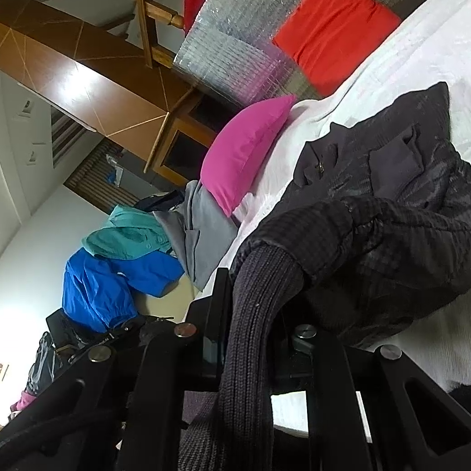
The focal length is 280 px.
1. With respect to the camera, is the black garment at (370, 264) moved farther or closer when it's brought to the grey garment at (201, 234)?
farther
2. Which side of the image would the teal shirt at (131, 234) move toward on its way to the red cushion at (338, 24), the left or the right?
right
3. Which vertical direction in the image is the black garment at (370, 264) from the red cushion at (338, 24)? Answer up or down.
down
4. where is the red cushion at (338, 24) relative to the magenta pillow at (234, 158) in camera left/right, up/down, forward/back terms? Use m.
0.332 m right, 0.445 m up and 0.064 m back
